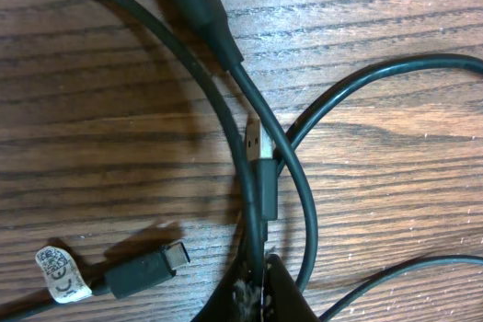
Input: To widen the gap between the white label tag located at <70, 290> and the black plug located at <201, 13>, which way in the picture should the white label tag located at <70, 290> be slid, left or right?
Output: left
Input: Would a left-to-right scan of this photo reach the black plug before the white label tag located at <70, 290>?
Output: no
